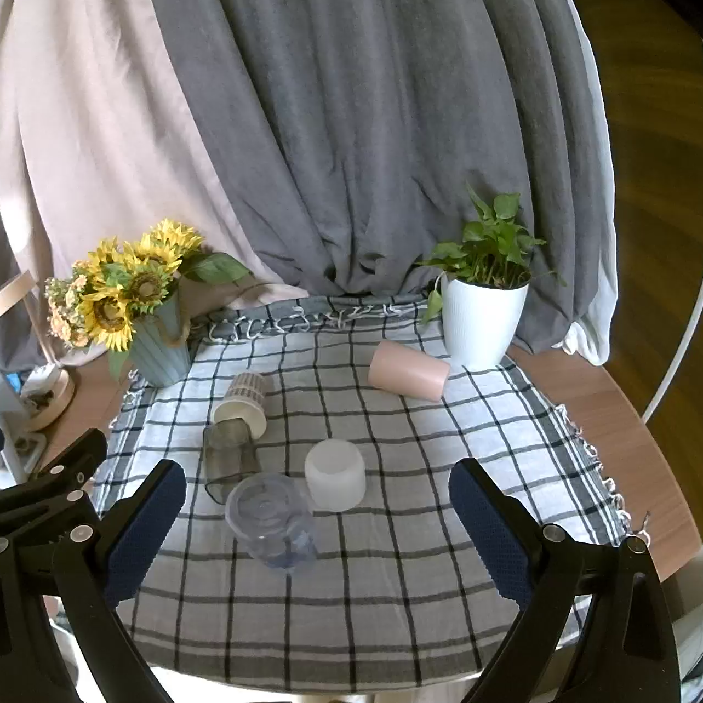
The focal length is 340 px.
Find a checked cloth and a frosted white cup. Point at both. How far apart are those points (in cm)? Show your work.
Checked cloth: pixel (422, 561), depth ≈ 29.1 cm
Frosted white cup: pixel (334, 474), depth ≈ 32.5 cm
Difference across the image ≈ 12.8 cm
Depth difference = 32.5 - 29.1 = 3.4 cm
Total distance = √(difference across the image² + depth difference²) = √(12.8² + 3.4²) = 13.2 cm
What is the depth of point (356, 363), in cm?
55.0
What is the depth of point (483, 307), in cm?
42.0
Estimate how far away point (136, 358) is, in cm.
50.7
